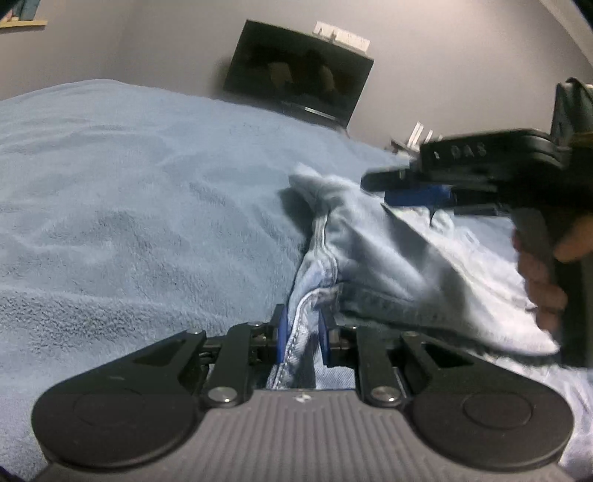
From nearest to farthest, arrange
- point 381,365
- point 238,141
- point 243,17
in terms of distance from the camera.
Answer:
point 381,365, point 238,141, point 243,17

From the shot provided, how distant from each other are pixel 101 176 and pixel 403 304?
331 millimetres

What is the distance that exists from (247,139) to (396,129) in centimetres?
152.2

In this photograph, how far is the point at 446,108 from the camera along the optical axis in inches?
63.28

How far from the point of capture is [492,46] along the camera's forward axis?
128.9cm

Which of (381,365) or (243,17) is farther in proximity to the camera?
(243,17)

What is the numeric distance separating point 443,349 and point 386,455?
0.06m

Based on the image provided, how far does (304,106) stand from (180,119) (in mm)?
1205

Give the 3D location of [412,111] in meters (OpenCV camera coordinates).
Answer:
(0.772, -0.922, 1.639)

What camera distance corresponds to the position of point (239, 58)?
1345mm

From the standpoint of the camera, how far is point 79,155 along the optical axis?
0.27m

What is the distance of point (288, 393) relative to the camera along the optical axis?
0.06 metres

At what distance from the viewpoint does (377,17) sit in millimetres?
1277

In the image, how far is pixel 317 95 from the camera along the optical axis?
1508 mm

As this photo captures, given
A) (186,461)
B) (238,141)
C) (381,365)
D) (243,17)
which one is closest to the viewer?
(186,461)

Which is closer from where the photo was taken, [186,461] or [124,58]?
[186,461]

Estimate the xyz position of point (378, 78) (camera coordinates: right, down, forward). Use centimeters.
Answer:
(51.2, -109.2, 151.7)

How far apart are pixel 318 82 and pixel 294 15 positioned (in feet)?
1.65

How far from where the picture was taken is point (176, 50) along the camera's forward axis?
4.384 ft

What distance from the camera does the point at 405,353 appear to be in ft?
0.28

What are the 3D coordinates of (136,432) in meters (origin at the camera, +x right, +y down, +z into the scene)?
(-0.033, 0.037, 0.039)

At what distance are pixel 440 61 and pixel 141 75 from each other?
205.5 cm
